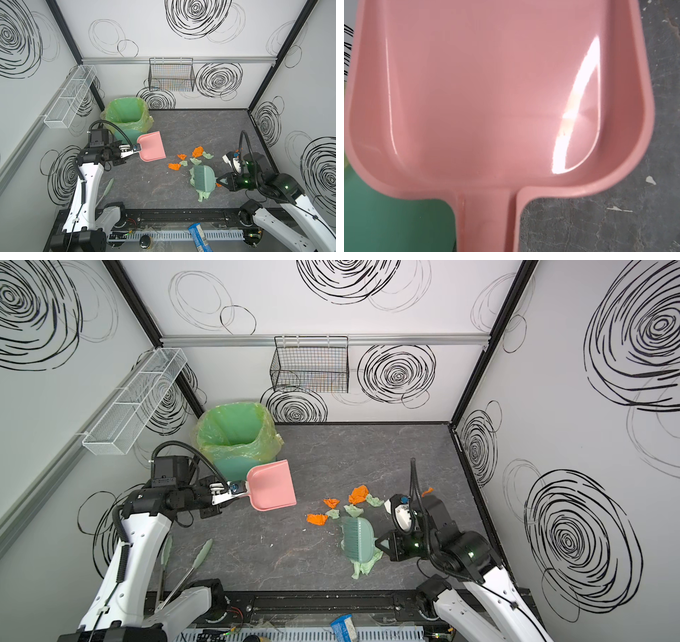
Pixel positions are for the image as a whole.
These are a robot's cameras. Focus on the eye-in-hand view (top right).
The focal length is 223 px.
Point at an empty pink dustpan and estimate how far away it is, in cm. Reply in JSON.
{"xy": [495, 88], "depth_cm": 12.7}
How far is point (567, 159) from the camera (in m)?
0.123
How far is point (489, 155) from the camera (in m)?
0.127
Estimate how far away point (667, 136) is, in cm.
24.4
